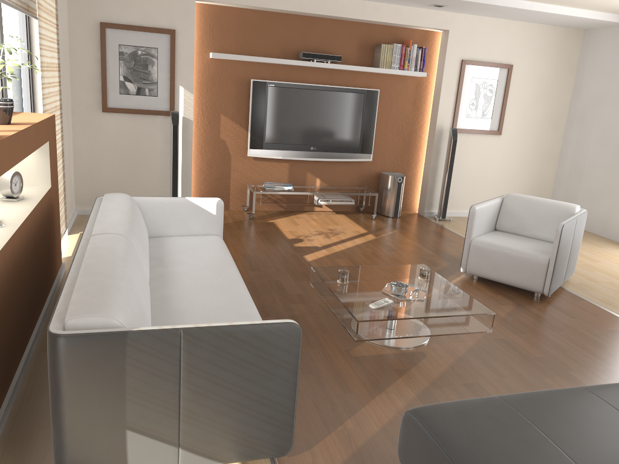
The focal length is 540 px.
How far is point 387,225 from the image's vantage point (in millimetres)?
6398

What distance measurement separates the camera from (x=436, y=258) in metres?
5.27

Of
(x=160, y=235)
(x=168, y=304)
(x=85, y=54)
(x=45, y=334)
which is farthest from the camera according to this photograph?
(x=85, y=54)

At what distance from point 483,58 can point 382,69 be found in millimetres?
1342

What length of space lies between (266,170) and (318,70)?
1335 mm

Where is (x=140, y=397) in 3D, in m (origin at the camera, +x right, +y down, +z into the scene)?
(-0.62, 0.61, 1.96)

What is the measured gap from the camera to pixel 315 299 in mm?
4019

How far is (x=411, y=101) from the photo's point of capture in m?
6.83

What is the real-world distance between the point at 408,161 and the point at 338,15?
6.78ft

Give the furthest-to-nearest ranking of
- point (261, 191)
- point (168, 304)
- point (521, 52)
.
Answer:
point (521, 52) > point (261, 191) > point (168, 304)

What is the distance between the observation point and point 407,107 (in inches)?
269

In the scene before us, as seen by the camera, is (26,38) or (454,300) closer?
(454,300)

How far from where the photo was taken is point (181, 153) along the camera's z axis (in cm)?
595

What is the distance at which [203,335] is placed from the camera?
197cm

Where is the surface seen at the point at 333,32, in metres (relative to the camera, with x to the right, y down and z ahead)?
(0.29, -2.35, 6.31)

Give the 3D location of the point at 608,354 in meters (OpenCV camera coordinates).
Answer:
(1.95, 0.80, 3.50)

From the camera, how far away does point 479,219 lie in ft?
15.3

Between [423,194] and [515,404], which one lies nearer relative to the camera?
[515,404]

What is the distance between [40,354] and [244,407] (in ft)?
4.91

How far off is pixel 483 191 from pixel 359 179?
1.73m

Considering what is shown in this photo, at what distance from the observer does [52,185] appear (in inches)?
148

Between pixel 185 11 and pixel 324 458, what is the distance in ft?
15.8

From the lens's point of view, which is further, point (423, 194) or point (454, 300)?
point (423, 194)
